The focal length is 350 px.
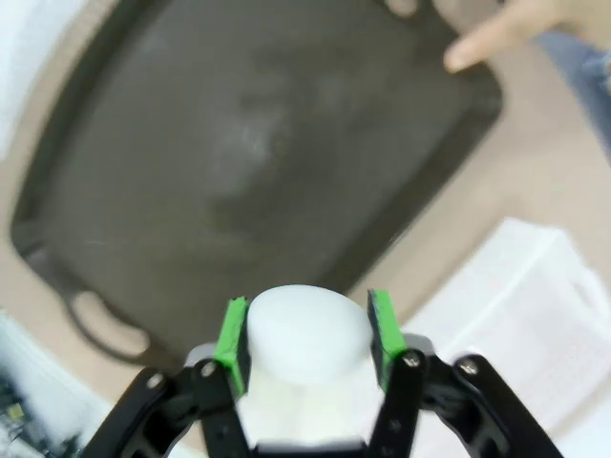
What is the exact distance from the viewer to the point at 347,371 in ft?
0.42

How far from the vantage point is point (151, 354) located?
0.30 metres

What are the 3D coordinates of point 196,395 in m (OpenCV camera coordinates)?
(-0.033, 0.047, 0.092)

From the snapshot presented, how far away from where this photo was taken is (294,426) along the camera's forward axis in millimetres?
363

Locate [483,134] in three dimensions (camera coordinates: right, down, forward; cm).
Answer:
(13.3, -7.8, 23.1)

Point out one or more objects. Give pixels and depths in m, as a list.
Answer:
- tray (239, 173): 0.265 m

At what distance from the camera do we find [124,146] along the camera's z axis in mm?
255

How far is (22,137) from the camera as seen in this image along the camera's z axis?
0.812 ft

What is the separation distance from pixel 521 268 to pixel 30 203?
422 mm

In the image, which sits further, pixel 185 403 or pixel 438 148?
pixel 438 148

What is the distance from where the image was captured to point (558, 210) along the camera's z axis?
0.920ft

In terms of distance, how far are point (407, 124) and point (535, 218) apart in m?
0.16

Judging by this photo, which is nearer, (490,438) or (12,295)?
(490,438)

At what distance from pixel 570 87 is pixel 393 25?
7.39 inches

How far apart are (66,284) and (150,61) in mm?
222

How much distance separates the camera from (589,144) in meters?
0.26

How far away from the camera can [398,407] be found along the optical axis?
0.274 ft

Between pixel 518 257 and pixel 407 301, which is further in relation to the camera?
pixel 407 301
